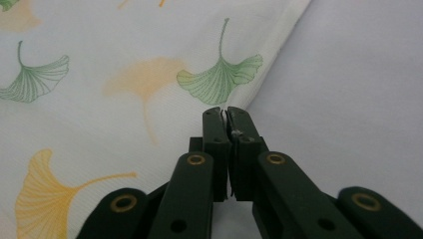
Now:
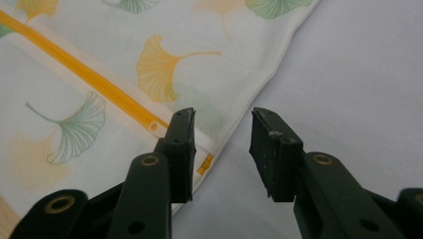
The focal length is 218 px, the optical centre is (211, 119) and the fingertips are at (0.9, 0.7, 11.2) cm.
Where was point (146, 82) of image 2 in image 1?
[30, 230]
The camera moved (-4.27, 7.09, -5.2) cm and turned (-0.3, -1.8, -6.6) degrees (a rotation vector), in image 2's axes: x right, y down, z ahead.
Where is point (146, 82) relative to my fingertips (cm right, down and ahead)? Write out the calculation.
Match in image 1: (30, 230)
Lens distortion: small
Corrected for the turn = (30, 230) rotated by (0.3, 1.8, 6.6) degrees = (31, 205)
Disparity in y = 205 - 82 = 123 px
Pixels from centre = 205 - 119 = 86 px
Depth = (focal length * move down - pixels from centre * move ahead) / disparity = (218 * 7.09 - 86 * (-5.2)) / 123 = (1545.62 - (-447.2)) / 123 = 1992.82 / 123 = 16.2 cm
Right of the camera = (x - centre x) * depth / focal length = (146 - 211) * 16.2 / 218 = -4.8 cm
Down from the camera = (y - centre y) * depth / focal length = (82 - 119) * 16.2 / 218 = -2.7 cm
From the fingertips = (right, down, depth) - fingertips = (-4.8, -2.7, 16.2) - (0.9, 0.7, 11.2) = (-5.7, -3.4, 5.0) cm
Would the fingertips close on that exact spot? no
